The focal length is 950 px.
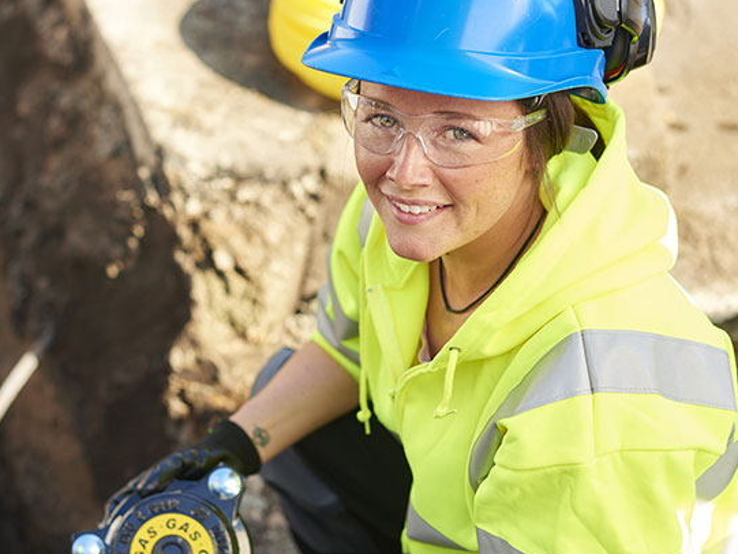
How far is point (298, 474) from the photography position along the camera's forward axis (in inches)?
93.9

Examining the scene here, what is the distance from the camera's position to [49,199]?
3616mm

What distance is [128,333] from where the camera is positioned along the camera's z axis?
3346mm

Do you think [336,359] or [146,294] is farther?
[146,294]

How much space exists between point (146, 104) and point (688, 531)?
2420mm

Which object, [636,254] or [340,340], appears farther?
[340,340]

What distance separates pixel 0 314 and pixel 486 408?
2.88m

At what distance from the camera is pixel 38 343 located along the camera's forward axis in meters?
3.53

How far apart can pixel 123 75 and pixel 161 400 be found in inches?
46.0

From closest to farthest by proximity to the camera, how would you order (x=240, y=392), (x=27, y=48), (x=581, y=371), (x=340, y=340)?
(x=581, y=371) → (x=340, y=340) → (x=240, y=392) → (x=27, y=48)

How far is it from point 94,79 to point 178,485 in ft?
6.69

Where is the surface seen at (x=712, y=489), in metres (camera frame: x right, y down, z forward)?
(0.54, 0.33, 1.52)

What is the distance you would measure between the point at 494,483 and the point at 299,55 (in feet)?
7.13

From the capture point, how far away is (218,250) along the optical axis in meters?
3.09

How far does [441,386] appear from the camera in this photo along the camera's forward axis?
68.1 inches

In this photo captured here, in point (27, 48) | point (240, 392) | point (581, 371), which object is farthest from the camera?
point (27, 48)

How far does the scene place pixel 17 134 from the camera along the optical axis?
386 centimetres

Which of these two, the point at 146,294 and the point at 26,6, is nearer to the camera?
the point at 146,294

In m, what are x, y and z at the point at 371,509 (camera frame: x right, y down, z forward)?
(0.01, 0.56, 2.30)

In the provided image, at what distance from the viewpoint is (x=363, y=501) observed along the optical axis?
2300 millimetres

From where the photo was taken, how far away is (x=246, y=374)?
3138mm

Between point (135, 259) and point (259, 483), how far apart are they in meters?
0.93

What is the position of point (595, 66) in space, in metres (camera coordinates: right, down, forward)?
(0.36, -0.33, 1.54)
